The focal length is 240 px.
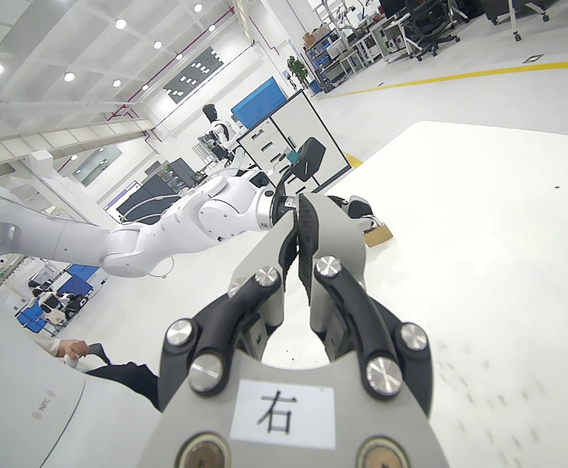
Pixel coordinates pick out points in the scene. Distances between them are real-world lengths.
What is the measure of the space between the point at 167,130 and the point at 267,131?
499.7cm

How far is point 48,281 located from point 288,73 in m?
7.228

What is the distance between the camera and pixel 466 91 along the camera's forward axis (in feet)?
6.410

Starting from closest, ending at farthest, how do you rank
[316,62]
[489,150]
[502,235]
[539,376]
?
[539,376] < [502,235] < [489,150] < [316,62]

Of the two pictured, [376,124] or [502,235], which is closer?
[502,235]

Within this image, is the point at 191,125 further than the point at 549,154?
Yes

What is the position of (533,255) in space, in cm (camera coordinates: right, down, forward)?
(26.7, 2.5, 23.7)

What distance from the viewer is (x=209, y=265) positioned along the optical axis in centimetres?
296.9

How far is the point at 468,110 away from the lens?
5.771ft

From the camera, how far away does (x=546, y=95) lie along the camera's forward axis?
1.280 m

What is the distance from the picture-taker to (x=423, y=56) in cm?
350.7

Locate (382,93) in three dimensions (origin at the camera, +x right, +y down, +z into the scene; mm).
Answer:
(1596, -2240, 3532)

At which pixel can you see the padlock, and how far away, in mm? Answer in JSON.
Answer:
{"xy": [377, 233], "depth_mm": 395}

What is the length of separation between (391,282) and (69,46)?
5166 millimetres

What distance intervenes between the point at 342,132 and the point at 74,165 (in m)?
6.345

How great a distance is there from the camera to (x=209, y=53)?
544.8 cm

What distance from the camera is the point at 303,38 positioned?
15.785 ft

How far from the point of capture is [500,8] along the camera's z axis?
7.564ft
